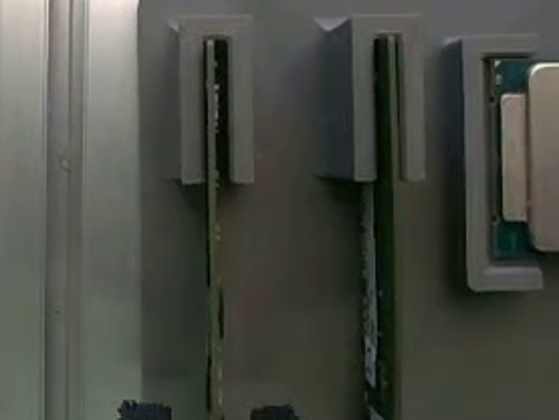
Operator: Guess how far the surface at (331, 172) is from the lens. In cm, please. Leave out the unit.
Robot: 19
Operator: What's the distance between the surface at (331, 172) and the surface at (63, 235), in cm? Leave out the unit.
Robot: 7
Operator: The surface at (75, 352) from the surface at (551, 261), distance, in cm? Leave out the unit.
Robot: 12
